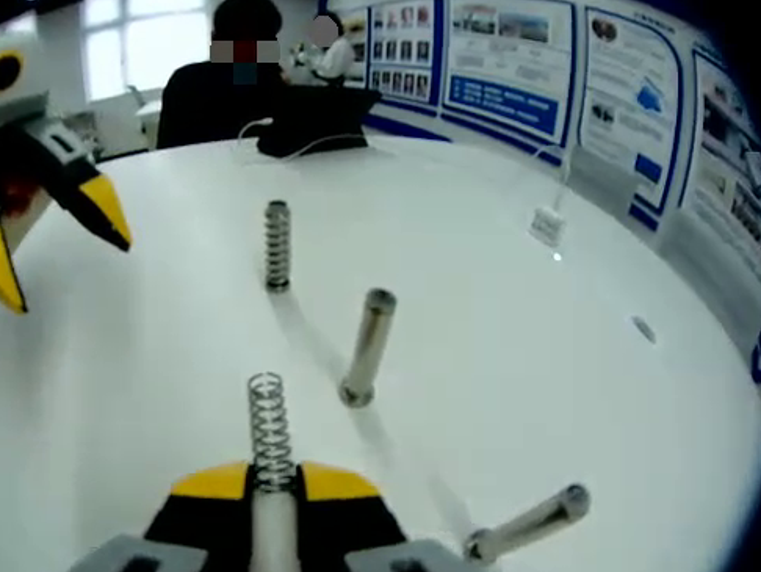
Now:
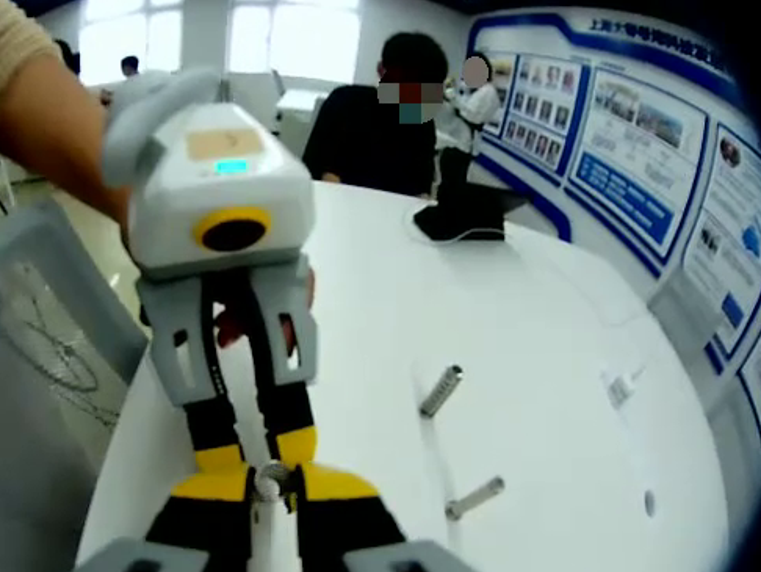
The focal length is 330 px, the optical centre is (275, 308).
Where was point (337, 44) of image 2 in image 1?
[189, 46]
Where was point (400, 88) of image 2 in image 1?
[233, 46]
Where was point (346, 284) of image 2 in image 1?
[173, 209]
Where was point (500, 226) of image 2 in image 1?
[357, 131]
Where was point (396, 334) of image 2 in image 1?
[230, 231]
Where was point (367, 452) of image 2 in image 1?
[192, 351]
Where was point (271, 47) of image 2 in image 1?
[127, 66]
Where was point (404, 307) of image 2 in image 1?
[241, 210]
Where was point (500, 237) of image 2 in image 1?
[361, 143]
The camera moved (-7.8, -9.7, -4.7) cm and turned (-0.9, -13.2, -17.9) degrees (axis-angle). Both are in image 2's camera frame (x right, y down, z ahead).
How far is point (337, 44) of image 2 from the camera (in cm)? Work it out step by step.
Match in image 1: (189, 46)
Lens distortion: too large to triangulate
Depth by eye: about 319.0 cm
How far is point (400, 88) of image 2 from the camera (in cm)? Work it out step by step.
Match in image 1: (233, 46)
Lens distortion: too large to triangulate
Depth by eye: about 70.0 cm
